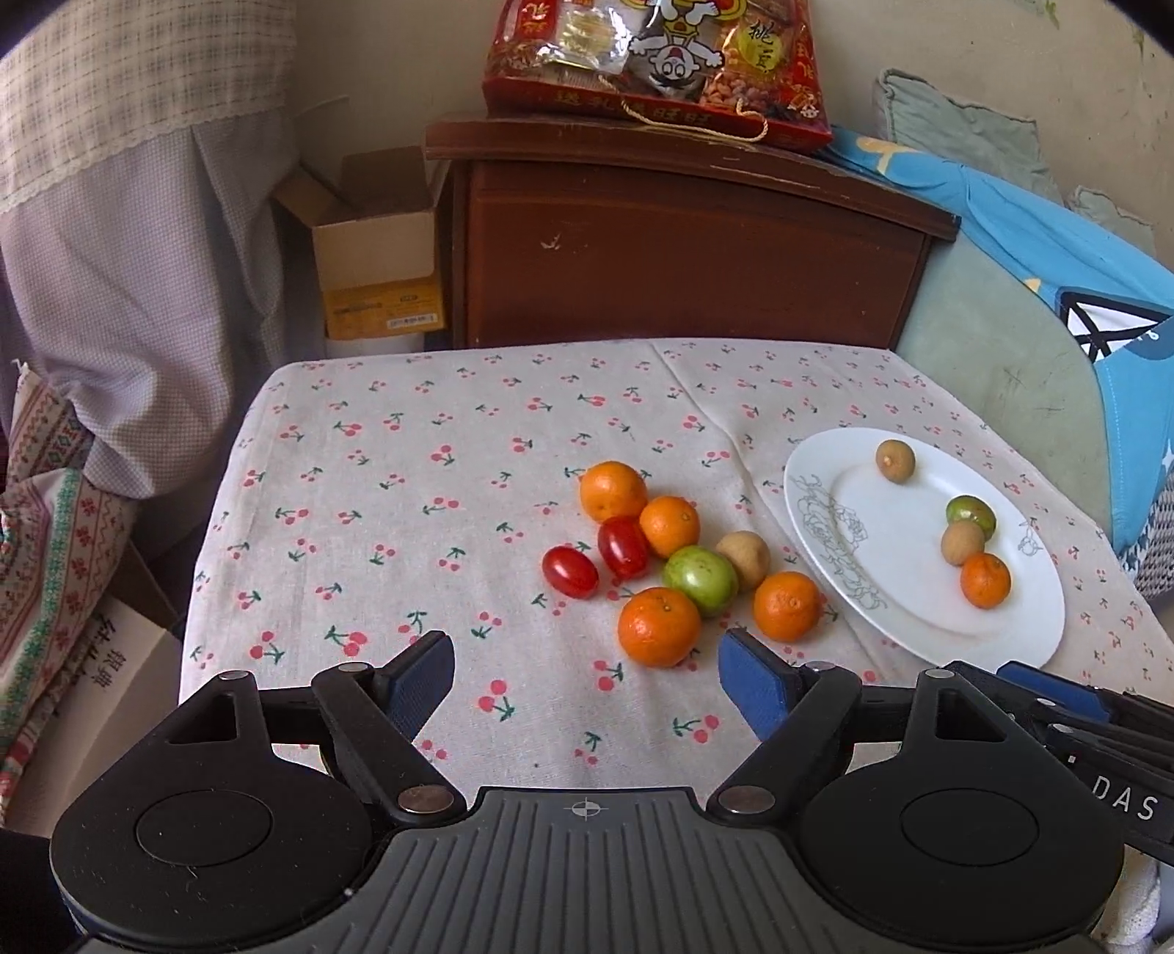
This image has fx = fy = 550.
Considering only the image's vertical axis, the way the cardboard box at [373, 230] lies from the white plate at [866, 531] is up.
The direction the white plate at [866, 531] must move sideways to be horizontally centred in the image is left.
The side of the image the orange at [658, 627] must move toward to reach the white plate at [866, 531] is the right.
Moving the orange at [658, 627] over to the cardboard box at [373, 230] requires a horizontal shift in the frame to the left.
In terms of distance from the viewer, the cardboard box at [373, 230] is, compared with the orange at [658, 627], farther.
